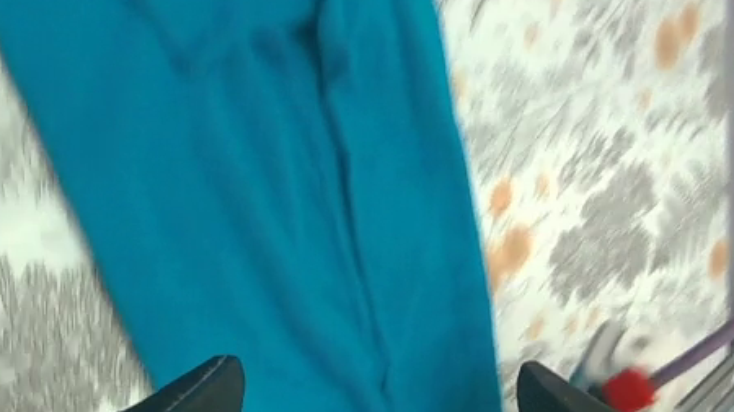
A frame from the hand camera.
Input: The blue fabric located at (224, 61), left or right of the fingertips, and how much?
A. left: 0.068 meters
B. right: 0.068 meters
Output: A. left: 0.068 meters
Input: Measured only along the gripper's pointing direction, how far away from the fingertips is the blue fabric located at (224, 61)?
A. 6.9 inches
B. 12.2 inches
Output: A. 6.9 inches
